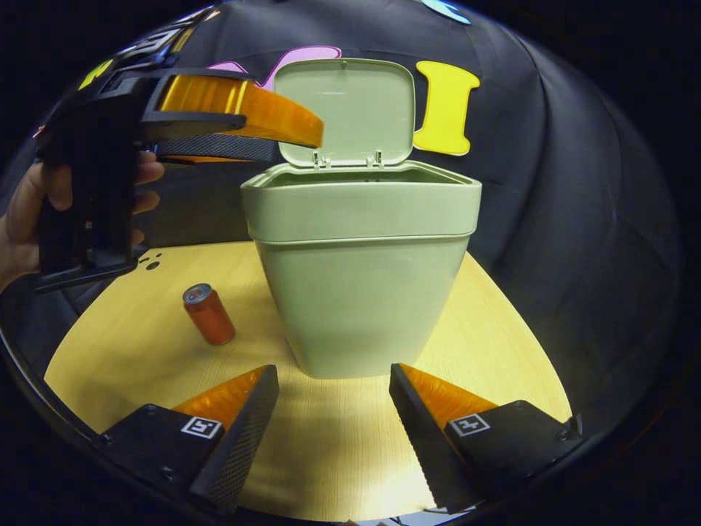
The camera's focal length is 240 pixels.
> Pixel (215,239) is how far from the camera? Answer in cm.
The camera is 65.6cm from pixel (215,239).
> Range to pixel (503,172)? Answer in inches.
Looks like 19.5in.
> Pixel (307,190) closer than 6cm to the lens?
no
